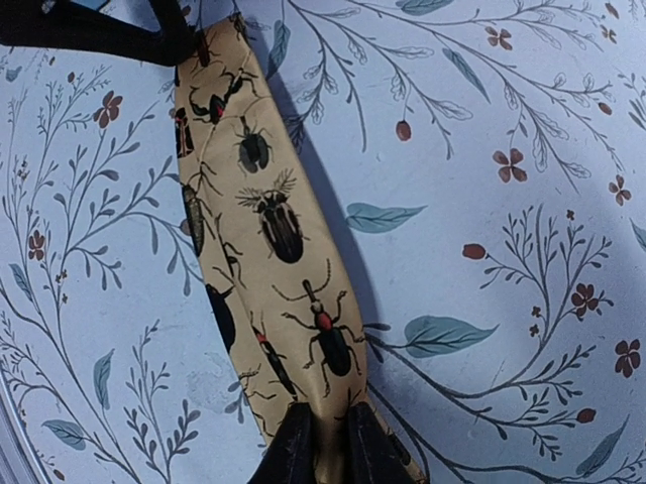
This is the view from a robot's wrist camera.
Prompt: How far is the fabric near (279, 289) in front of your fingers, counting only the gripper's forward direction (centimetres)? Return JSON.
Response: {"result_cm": 2.2}

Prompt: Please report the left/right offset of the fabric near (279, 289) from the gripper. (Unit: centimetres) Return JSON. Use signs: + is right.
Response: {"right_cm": -1.5}

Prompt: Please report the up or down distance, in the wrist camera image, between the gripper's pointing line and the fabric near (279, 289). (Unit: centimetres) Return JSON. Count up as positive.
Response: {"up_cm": 3.1}

